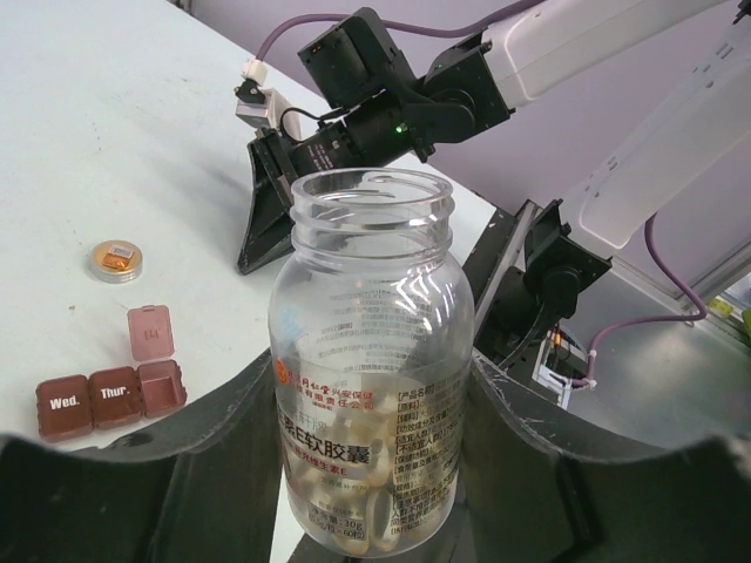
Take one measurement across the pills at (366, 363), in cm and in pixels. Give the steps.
Physical size ≈ 4.6 cm
Edge pixels: (273, 363), (469, 363)
Size in pixels = 469 − 273 = 196 px
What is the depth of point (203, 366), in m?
0.368
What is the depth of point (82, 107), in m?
0.515
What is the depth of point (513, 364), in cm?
49.0
